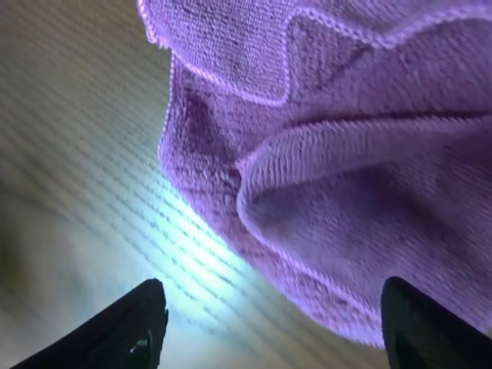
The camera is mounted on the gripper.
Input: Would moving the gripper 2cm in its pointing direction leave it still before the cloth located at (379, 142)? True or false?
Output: True
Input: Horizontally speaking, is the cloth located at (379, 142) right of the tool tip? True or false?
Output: True
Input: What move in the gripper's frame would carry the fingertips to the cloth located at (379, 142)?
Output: Right: 4.1cm, up: 3.4cm, forward: 4.5cm
